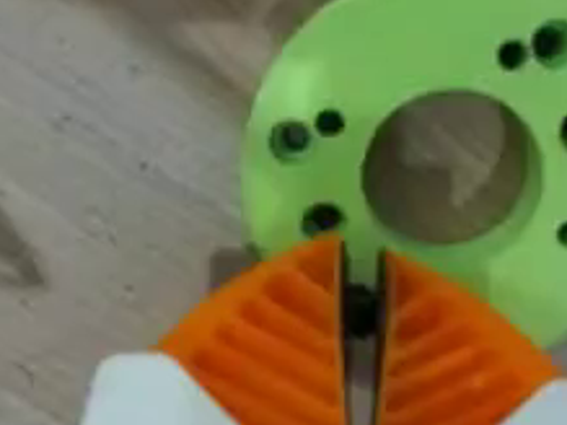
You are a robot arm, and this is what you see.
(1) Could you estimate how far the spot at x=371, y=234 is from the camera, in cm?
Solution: That's 21.0 cm.
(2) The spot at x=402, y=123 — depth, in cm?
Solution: Looks like 21.7 cm.
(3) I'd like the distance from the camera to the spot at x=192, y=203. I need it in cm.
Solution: 22.5 cm or so.
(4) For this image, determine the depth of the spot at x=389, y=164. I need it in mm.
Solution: I'd say 219 mm.
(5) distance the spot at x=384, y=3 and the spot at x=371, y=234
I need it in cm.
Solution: It comes to 5.0 cm.
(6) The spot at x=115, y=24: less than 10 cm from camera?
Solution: No.
